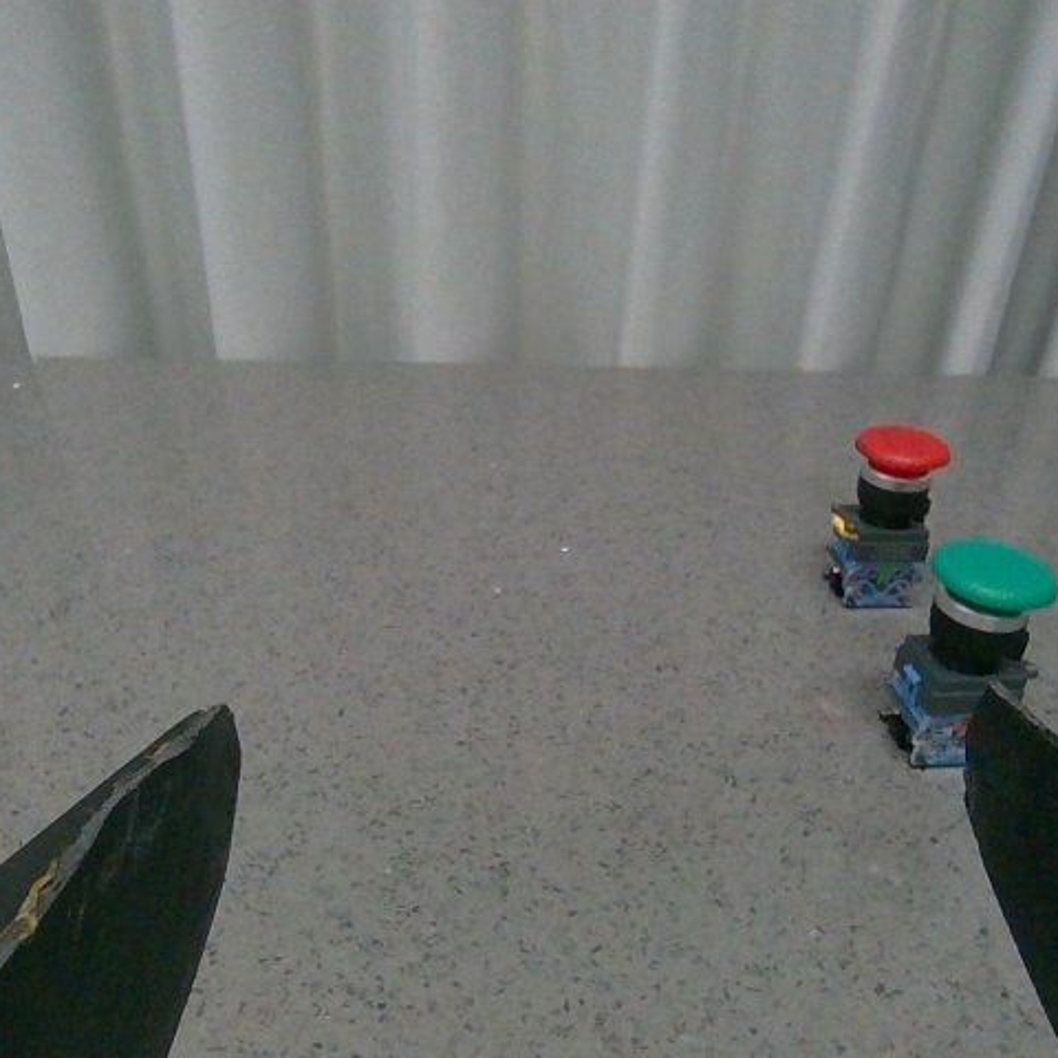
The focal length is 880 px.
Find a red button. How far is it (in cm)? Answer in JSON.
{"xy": [895, 450], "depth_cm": 36.7}
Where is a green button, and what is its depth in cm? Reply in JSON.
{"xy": [988, 574], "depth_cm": 28.3}
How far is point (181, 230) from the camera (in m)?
0.665
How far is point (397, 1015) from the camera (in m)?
0.227
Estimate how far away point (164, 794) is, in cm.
8.1
